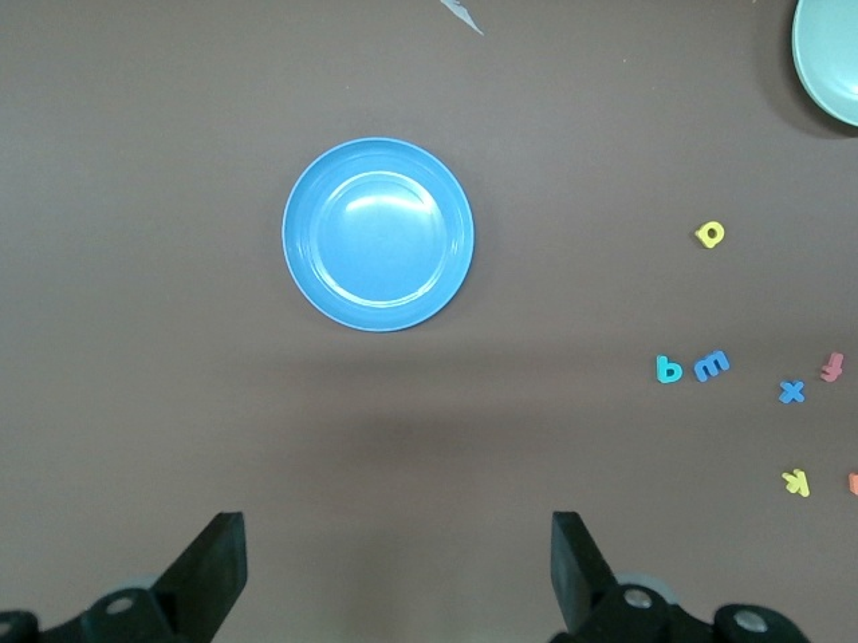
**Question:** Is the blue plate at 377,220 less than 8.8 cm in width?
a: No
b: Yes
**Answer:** a: No

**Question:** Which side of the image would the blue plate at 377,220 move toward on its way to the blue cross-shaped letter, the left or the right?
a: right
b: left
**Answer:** a: right

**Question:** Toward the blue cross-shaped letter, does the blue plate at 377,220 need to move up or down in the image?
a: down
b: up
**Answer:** a: down

